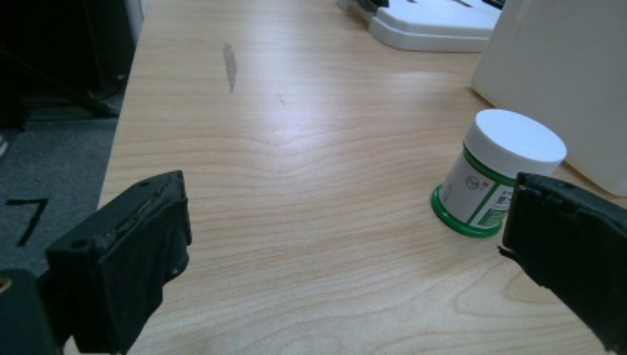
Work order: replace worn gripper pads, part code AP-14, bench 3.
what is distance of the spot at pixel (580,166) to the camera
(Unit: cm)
about 22.3 cm

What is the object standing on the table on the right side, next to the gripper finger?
It is a small white jar with a white lid and a green base.

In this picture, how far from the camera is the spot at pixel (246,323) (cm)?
about 11.7 cm

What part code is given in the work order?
AP-14

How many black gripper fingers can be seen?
Two

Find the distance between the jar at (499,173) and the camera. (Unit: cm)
about 14.3 cm

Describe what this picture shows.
A gripper with two black fingers is held over a light wooden table, with a small white and green container near the right finger and other white objects behind it.

